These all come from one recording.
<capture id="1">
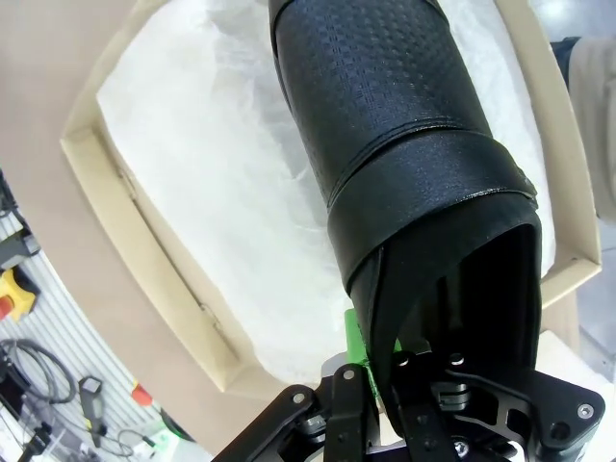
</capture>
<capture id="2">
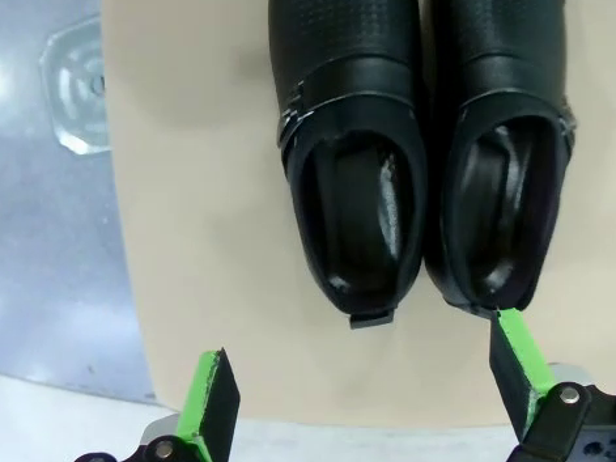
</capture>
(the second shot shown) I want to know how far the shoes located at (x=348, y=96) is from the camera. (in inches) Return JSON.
{"answer_in": 8.3}
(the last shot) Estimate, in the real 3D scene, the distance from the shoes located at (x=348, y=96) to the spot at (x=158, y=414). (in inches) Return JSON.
{"answer_in": 66.2}
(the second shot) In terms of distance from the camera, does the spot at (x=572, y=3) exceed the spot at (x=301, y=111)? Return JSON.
{"answer": true}
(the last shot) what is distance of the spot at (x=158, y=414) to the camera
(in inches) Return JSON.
{"answer_in": 63.4}
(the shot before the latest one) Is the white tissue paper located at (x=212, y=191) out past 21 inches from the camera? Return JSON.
{"answer": false}
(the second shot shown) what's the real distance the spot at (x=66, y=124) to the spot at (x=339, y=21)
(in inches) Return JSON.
{"answer_in": 31.3}
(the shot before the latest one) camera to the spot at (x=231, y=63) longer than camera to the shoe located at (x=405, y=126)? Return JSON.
{"answer": true}
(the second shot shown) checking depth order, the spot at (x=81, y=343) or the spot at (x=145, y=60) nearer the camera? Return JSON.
{"answer": "spot at (x=145, y=60)"}
